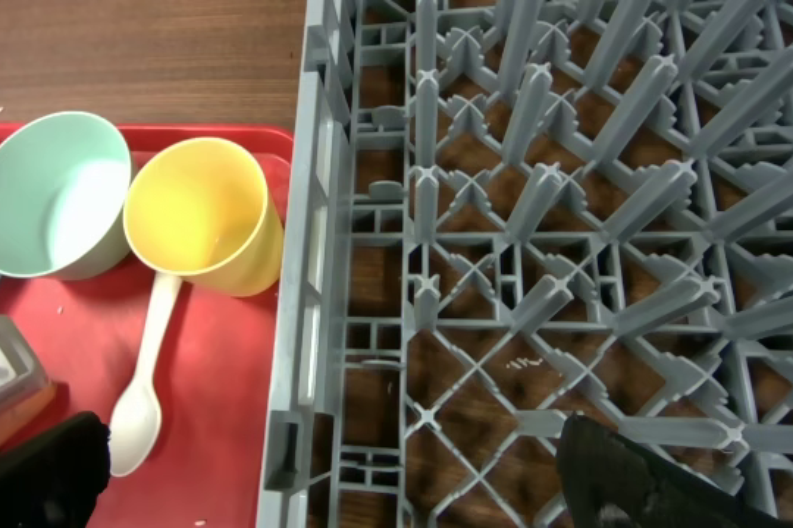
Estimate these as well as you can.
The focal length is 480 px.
1. Operator question: is the grey pegged dishwasher rack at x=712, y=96 to the gripper's left in this view? (Y/N)
N
2. Operator question: is the red tray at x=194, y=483 to the gripper's left in this view? (Y/N)
Y
3. How far is the red tray from me, looking through this camera (cm)? Use a full sentence.
Measured from the camera, the red tray is 27.7 cm away.
4. Does the TCP fall short of the grey pegged dishwasher rack after 30 cm along its heading? (Y/N)
N
5. Point the gripper at the red tray: going by the camera picture, up or down? Use a full sentence.
For the jaws to point directly at the red tray, the camera frame direction is down.
6. For the grey pegged dishwasher rack, give the up-or-down offset from the gripper's boresight in the wrist image. In cm, please. Use a full sentence.
The up/down move of the end effector in its own frame that lines it up with the grey pegged dishwasher rack is 4.5 cm up.
